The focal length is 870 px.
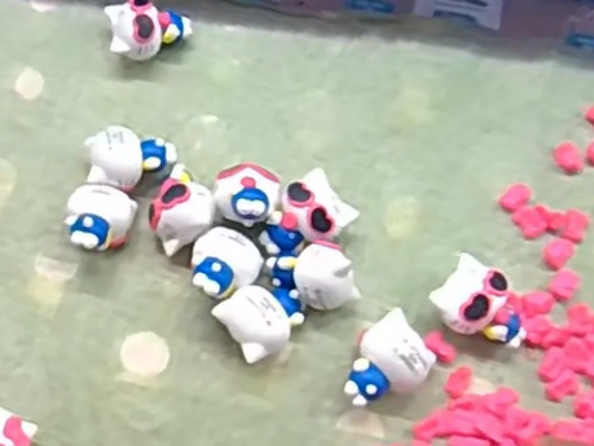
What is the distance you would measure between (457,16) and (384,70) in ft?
0.149

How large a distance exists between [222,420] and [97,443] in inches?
1.80

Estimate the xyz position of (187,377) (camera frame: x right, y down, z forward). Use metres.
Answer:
(-0.041, 0.057, 0.319)

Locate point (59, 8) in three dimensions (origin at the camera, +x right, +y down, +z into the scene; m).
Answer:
(-0.106, -0.096, 0.376)

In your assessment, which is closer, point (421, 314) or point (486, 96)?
point (421, 314)

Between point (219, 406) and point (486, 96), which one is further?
point (486, 96)

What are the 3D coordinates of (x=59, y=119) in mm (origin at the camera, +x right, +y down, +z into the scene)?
(-100, -43, 355)

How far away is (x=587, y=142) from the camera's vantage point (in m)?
0.371

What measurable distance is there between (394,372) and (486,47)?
0.509 feet

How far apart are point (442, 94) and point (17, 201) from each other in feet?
0.588

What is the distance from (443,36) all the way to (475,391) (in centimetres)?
15.2

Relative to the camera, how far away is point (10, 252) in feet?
1.086

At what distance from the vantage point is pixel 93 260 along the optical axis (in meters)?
0.334

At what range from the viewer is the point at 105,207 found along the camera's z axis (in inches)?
12.73

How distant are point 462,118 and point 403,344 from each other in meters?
0.106

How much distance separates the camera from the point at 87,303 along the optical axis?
32.7 centimetres

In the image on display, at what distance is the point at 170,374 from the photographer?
0.319 meters

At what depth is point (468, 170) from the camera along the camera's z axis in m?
0.359

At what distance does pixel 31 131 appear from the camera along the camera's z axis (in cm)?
35.1

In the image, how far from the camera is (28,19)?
1.221 ft

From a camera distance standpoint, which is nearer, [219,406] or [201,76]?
[219,406]
